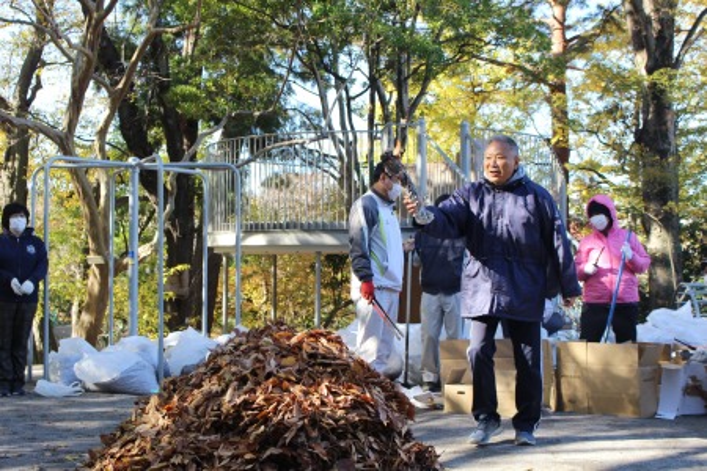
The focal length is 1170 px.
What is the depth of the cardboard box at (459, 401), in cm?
902.3
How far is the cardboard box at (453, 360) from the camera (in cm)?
928.9
